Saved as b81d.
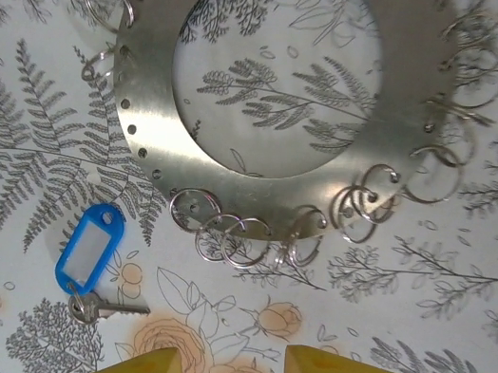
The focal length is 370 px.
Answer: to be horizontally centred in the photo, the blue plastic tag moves right.
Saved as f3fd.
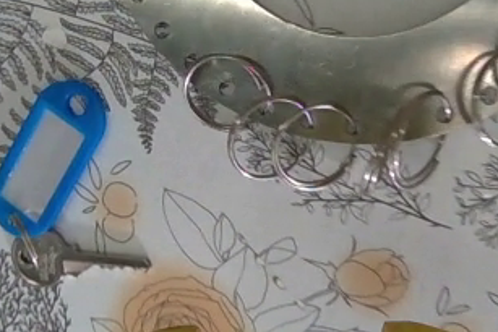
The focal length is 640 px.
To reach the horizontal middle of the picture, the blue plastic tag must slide right.
